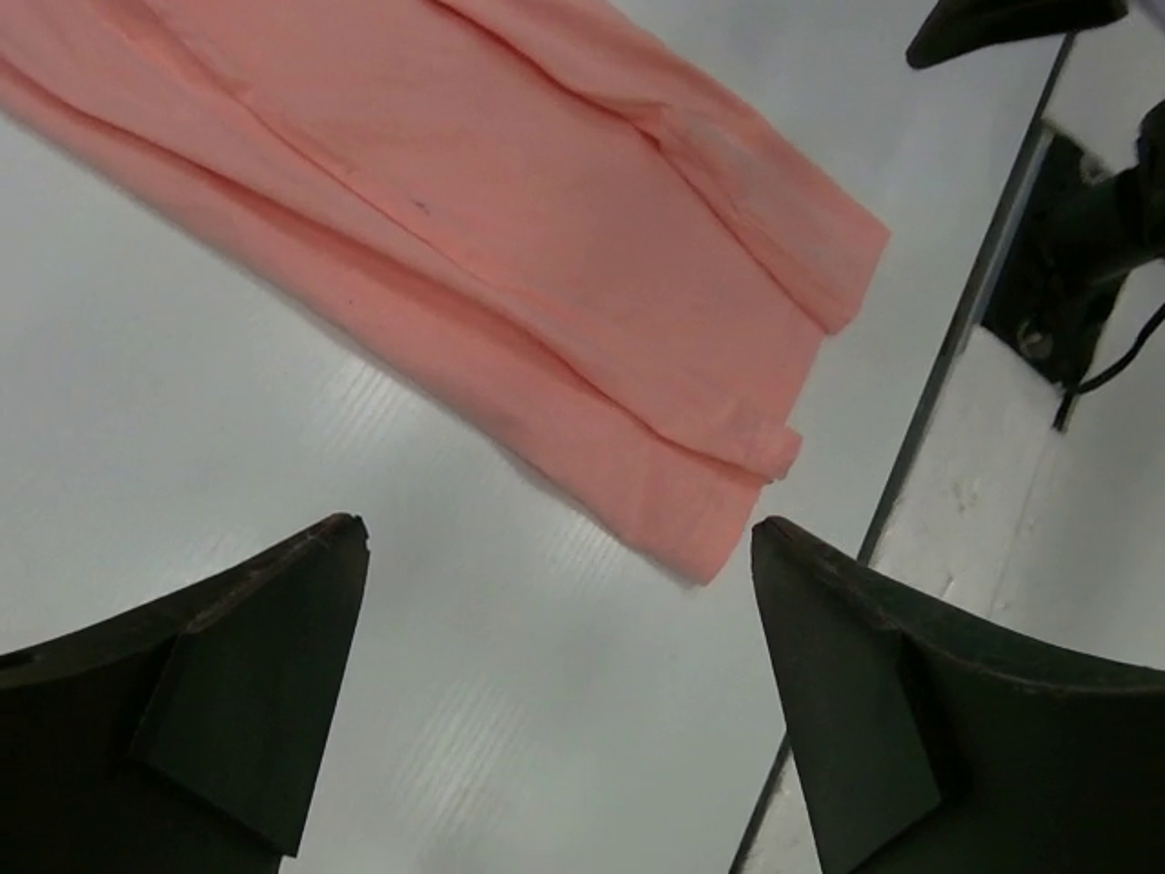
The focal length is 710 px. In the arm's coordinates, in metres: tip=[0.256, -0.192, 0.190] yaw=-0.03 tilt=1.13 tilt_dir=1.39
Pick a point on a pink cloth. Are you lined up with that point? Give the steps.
Pink cloth: at (523, 201)
Where the gripper would land if lowered vertically: (457, 569)
Offset right in the image: about 0.027 m
Offset up in the image: about 0.188 m
Image right, in the arm's axes = (cos(yaw), sin(yaw)) = (cos(-0.03), sin(-0.03)) = (1.000, -0.030)
Image up, in the arm's axes = (-sin(yaw), cos(yaw)) = (0.030, 1.000)
Move = offset right * image right + offset up * image up = 0.027 * (1.000, -0.030) + 0.188 * (0.030, 1.000) = (0.033, 0.187) m
New position = tip + move = (0.256, -0.192) + (0.033, 0.187) = (0.289, -0.005) m
Distance to move = sqrt(0.033^2 + 0.187^2) = 0.190 m
Lined up (within 0.02 m)? 0.190 >= 0.02, so no
